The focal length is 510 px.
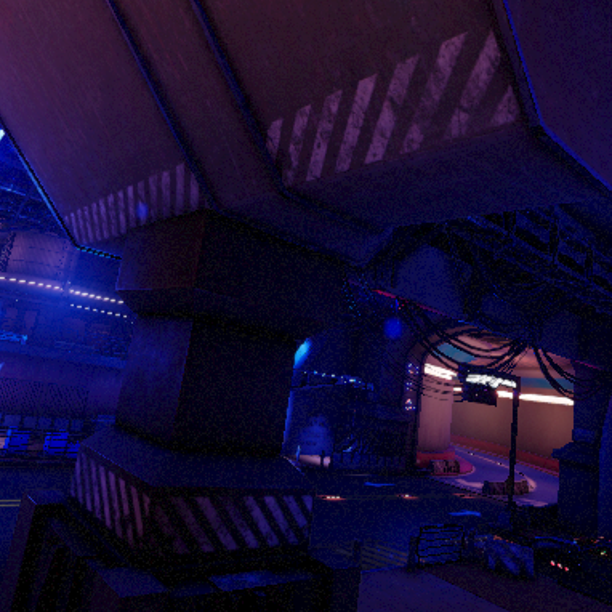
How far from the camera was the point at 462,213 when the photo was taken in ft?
19.6

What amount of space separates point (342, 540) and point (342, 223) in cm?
1633

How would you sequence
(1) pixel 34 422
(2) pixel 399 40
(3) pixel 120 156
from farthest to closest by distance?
(1) pixel 34 422, (3) pixel 120 156, (2) pixel 399 40

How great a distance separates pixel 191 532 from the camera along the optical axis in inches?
275

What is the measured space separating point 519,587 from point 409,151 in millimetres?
18035

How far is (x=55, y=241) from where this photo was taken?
3352 cm

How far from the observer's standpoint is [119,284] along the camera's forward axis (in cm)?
879

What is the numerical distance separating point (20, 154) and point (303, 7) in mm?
8412

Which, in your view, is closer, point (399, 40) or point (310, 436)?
point (399, 40)

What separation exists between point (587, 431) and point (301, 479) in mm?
26606

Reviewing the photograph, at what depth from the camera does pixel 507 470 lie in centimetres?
5688

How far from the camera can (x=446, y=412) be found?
5004cm

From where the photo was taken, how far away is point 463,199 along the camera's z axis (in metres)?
5.55

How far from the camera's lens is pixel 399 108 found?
449cm

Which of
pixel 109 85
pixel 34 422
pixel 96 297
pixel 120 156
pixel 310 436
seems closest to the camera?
pixel 109 85

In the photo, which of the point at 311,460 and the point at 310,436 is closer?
the point at 311,460

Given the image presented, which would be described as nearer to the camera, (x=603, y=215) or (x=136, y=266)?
(x=136, y=266)

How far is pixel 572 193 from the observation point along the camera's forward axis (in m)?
5.06

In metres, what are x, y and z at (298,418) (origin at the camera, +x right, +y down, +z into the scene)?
(-0.79, 8.07, 38.52)

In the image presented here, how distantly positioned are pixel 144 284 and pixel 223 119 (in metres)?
3.29

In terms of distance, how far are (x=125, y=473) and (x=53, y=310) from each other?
98.0 ft

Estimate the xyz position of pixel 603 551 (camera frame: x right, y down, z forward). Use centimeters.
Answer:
(1030, 854, 2032)

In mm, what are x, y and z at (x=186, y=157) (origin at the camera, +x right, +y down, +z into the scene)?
(-1638, -2021, 6650)
